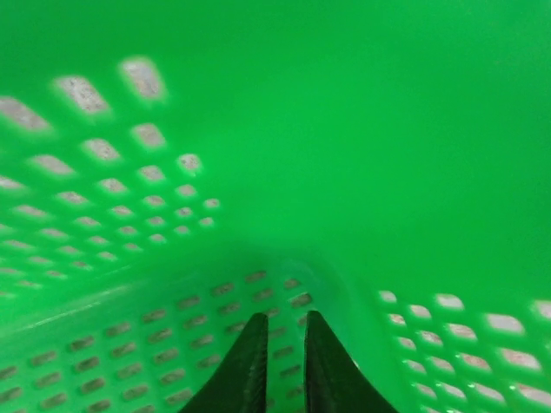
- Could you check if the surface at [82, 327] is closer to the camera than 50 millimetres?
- nope
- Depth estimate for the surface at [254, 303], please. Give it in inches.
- The camera is 4.2 inches from the surface at [254, 303].
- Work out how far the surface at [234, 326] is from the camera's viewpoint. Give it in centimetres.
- Estimated at 10.8 centimetres.
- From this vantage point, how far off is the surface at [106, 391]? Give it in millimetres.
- Roughly 105 millimetres.
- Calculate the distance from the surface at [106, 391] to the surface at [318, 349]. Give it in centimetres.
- Around 7.5 centimetres, point to point.
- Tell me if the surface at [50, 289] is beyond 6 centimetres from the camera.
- yep
